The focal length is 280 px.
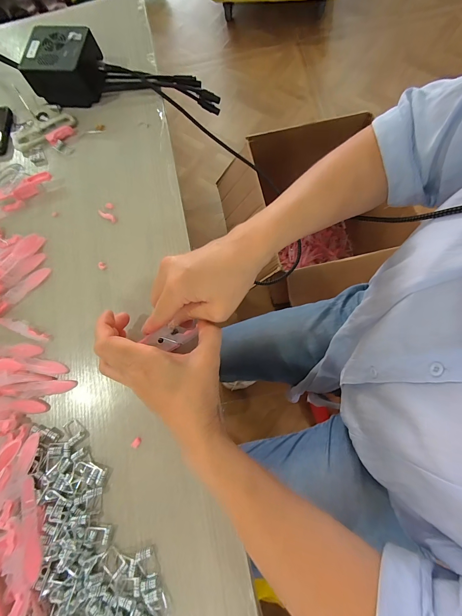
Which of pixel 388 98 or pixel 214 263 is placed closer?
pixel 214 263

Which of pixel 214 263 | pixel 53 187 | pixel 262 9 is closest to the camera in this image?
pixel 214 263

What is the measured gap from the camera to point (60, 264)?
32.9 cm

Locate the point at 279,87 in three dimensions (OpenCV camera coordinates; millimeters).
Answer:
(227, -1024, 1308)

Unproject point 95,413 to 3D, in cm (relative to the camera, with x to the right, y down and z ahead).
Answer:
(-13.7, 10.7, 28.5)

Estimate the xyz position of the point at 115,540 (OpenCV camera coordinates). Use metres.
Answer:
(-0.105, 0.210, 0.255)

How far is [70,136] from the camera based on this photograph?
368 mm

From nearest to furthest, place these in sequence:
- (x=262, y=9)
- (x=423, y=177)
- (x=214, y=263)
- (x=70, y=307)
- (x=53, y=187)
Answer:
(x=214, y=263), (x=423, y=177), (x=70, y=307), (x=53, y=187), (x=262, y=9)

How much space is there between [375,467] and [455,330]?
0.155 meters

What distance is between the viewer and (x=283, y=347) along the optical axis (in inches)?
19.39

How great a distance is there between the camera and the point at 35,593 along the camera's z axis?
236 millimetres

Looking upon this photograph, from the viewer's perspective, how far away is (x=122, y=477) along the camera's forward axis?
0.272m

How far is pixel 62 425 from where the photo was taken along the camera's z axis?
0.934 ft

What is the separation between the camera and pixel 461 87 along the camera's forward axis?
0.219 metres

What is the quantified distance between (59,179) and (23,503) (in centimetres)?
35.9

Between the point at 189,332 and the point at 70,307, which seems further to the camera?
the point at 70,307

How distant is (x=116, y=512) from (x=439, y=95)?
46.2cm

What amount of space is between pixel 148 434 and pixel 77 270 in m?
0.200

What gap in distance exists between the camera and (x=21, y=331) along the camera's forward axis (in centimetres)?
30.2

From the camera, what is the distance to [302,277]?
661 millimetres

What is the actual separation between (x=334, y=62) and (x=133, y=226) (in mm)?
1557

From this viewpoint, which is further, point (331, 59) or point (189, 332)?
point (331, 59)

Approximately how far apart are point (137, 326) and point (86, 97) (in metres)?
0.319
